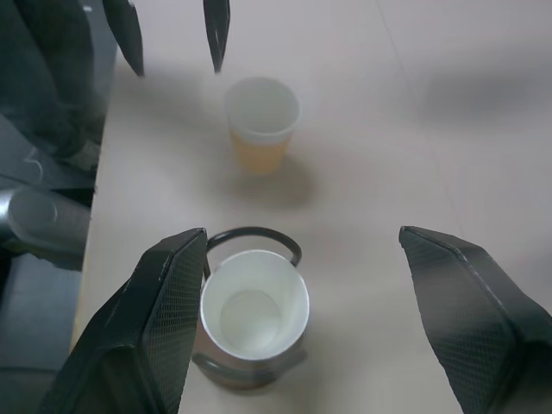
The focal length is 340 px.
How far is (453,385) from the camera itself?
7.5cm

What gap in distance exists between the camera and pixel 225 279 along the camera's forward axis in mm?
272

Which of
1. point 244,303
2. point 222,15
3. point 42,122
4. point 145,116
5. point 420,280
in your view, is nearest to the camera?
point 420,280

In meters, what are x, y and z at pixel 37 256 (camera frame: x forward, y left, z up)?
(0.448, 0.311, -0.066)

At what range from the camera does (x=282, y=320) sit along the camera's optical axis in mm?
303

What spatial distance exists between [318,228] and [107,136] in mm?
256

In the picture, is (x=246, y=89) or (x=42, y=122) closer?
(x=246, y=89)

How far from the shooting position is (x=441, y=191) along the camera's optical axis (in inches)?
15.15

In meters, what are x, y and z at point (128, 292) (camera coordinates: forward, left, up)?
(0.066, 0.028, -0.017)

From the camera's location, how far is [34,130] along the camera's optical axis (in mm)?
881

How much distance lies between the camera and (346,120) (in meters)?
0.417

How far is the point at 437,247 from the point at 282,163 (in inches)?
12.03

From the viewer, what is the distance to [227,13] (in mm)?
231

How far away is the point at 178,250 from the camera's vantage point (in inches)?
3.13

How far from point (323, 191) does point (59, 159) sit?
97.4cm

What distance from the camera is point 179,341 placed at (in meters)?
0.075

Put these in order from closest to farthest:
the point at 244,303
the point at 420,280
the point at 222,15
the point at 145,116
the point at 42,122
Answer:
the point at 420,280 → the point at 222,15 → the point at 244,303 → the point at 145,116 → the point at 42,122

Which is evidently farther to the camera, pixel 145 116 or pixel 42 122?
pixel 42 122

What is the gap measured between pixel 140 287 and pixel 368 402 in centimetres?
28.0

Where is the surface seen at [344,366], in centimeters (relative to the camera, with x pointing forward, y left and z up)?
(29.1, -6.3, -13.7)

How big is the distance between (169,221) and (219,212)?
0.165 ft

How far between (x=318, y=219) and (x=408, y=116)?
19.7cm

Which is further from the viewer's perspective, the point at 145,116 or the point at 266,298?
the point at 145,116
